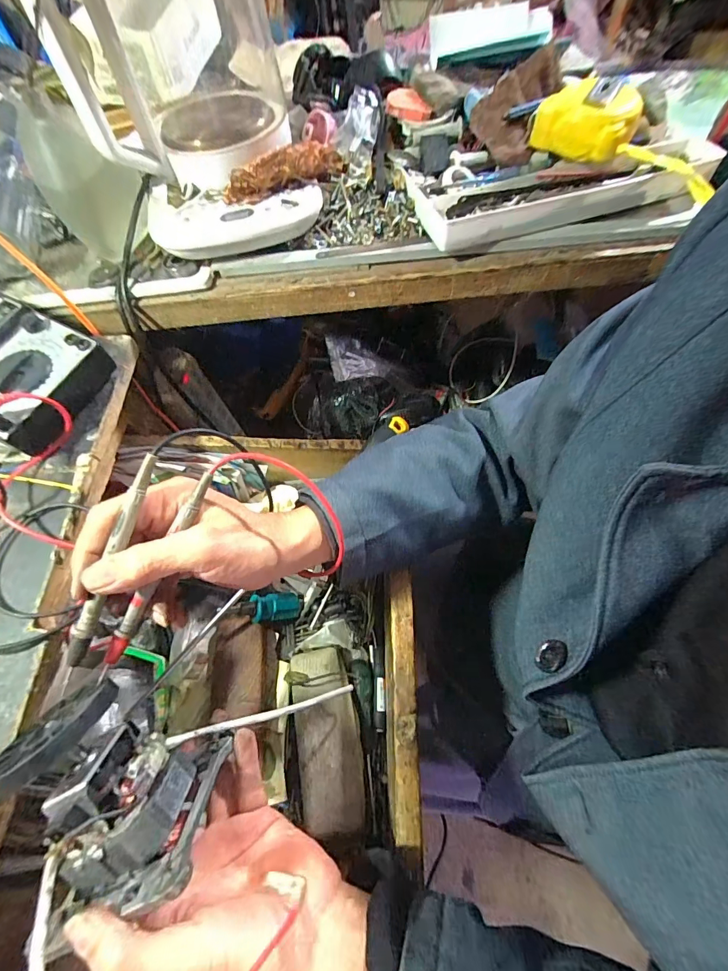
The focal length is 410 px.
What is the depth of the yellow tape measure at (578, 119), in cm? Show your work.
Endpoints: (532, 117), (642, 117)
Actual size ≈ 9.9 cm
Size in the image = 642 − 532 = 110 px
Distance from the camera = focal length × actual size ÷ size in the image = 410 × 9.9 ÷ 110 = 36.9 cm
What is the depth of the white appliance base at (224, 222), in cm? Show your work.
Endpoints: (147, 219), (318, 218)
Actual size ≈ 16.4 cm
Size in the image = √((318 − 147)² + (219 − 218)²) = 171 px
Distance from the camera = focal length × actual size ÷ size in the image = 410 × 16.4 ÷ 171 = 39.3 cm
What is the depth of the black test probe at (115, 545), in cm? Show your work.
Endpoints: (149, 452), (68, 670)
Actual size ≈ 13.5 cm
Size in the image = √((149 − 68)² + (670 − 452)²) = 233 px
Distance from the camera = focal length × actual size ÷ size in the image = 410 × 13.5 ÷ 233 = 23.8 cm
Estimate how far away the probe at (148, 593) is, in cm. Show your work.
Endpoints: (210, 472), (107, 667)
Actual size ≈ 13.7 cm
Size in the image = √((210 − 107)² + (667 − 472)²) = 221 px
Distance from the camera = focal length × actual size ÷ size in the image = 410 × 13.7 ÷ 221 = 25.4 cm
